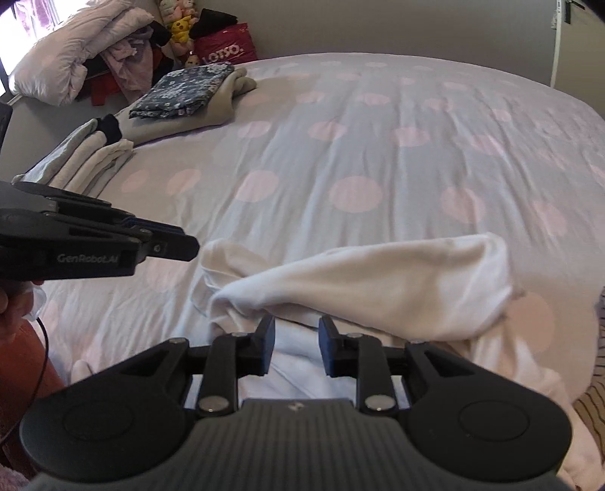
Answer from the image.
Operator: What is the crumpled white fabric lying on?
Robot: On the bed.
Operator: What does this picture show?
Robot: A black robot gripper faces a bed with a pale polka-dot sheet, where a crumpled white garment or cloth lies near folded clothes, with another gripper at the left.
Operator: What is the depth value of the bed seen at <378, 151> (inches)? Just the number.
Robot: 16.6
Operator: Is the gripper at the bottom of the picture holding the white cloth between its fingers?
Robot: No, its fingers are open with nothing gripped between them.
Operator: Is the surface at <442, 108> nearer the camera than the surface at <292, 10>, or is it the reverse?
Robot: surface at <442, 108>
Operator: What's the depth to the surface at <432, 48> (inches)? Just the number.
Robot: 47.3
